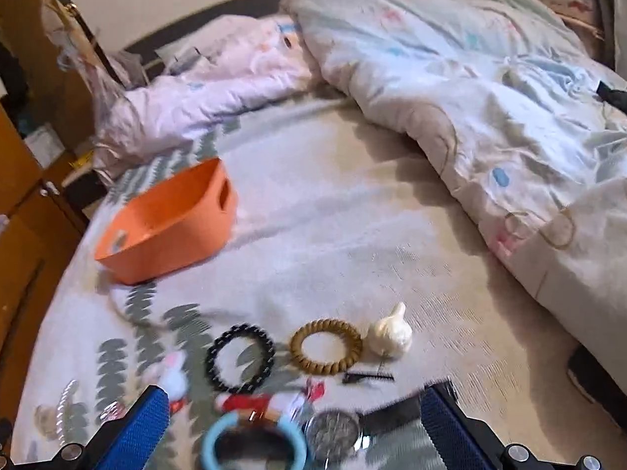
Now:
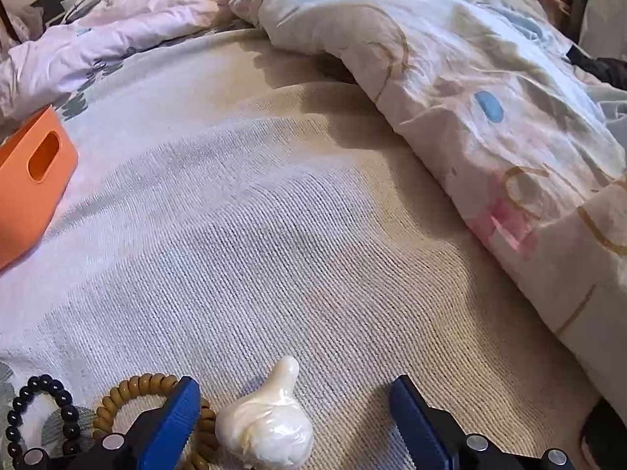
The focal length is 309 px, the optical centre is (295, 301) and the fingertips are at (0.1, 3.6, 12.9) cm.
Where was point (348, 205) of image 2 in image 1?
[426, 237]
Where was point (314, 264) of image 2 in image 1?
[409, 265]
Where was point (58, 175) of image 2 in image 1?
[231, 208]
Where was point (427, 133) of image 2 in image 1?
[467, 197]
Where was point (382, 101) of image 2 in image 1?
[443, 175]
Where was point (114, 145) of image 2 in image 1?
[266, 191]
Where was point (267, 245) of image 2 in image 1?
[385, 256]
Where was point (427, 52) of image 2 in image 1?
[468, 142]
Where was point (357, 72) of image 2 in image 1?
[428, 153]
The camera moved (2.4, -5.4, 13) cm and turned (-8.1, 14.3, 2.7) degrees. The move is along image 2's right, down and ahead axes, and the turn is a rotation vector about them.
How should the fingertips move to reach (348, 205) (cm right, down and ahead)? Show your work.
Match in image 1: (426, 237)
Lens distortion: too large to triangulate
Depth ≈ 14.8 cm
Right of the camera ≈ 2.7 cm
Down from the camera ≈ -4.8 cm
Offset = (right, down, depth) - fingertips = (2.7, -4.8, 14.8) - (0.1, 3.6, 12.9) = (2.6, -8.4, 1.9) cm
Between the fingers? no
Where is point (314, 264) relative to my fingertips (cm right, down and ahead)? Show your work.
Match in image 1: (409, 265)
Lens distortion: small
Corrected for the turn = (409, 265) rotated by (8.1, -14.3, -2.7) degrees = (326, 219)
Parallax in y = 219 - 264 = -45 px
Pixels from centre = 219 - 301 = -82 px
Depth = (focal length * move down - pixels from centre * move ahead) / parallax = (309 * (-5.4) - (-82) * 13) / (-45) = (-1668.6 - (-1066)) / (-45) = -602.6 / (-45) = 13.4 cm
Right of the camera = (x - centre x) * depth / focal length = (314 - 295) * 13.4 / 309 = 0.8 cm
Down from the camera = (y - centre y) * depth / focal length = (264 - 301) * 13.4 / 309 = -1.6 cm
Offset = (right, down, depth) - fingertips = (0.8, -1.6, 13.4) - (0.1, 3.6, 12.9) = (0.7, -5.2, 0.5) cm
Between the fingers? no
